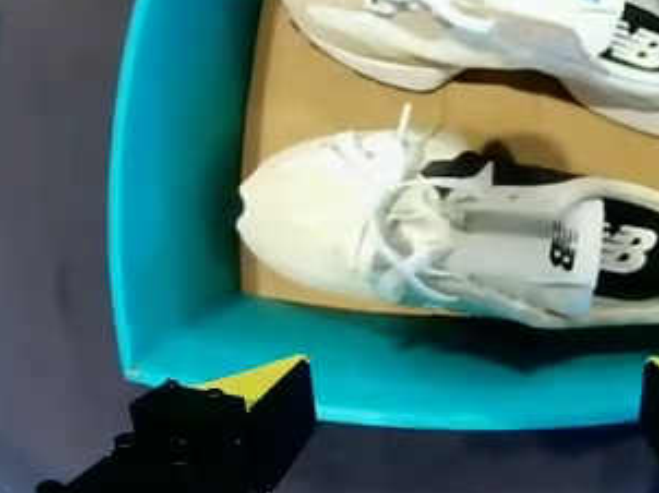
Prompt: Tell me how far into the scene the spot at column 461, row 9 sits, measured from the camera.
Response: Along the camera's viewing axis, the spot at column 461, row 9 is 0.190 m out.

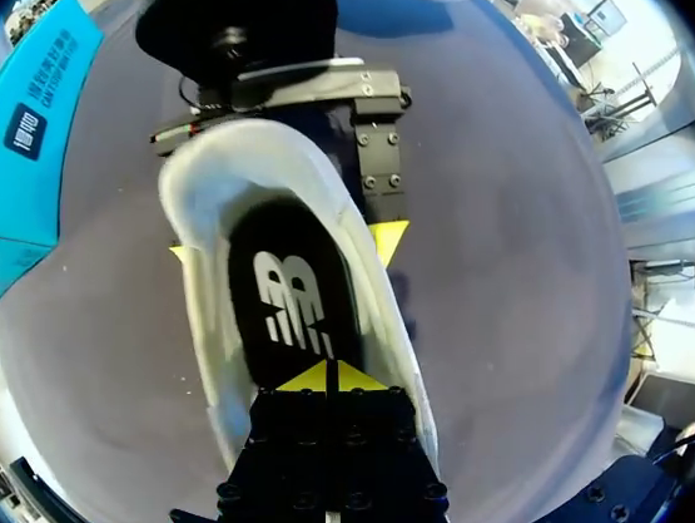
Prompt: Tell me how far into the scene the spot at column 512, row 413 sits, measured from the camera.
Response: Along the camera's viewing axis, the spot at column 512, row 413 is 0.176 m out.

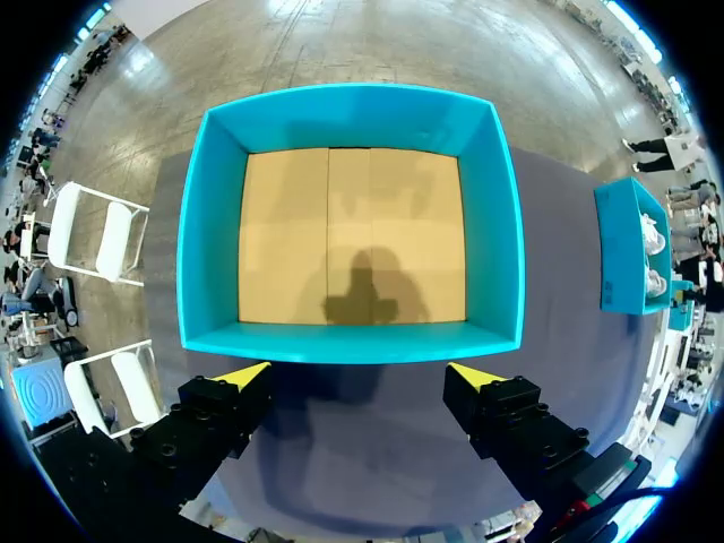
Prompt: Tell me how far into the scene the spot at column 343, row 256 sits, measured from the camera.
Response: Along the camera's viewing axis, the spot at column 343, row 256 is 0.342 m out.

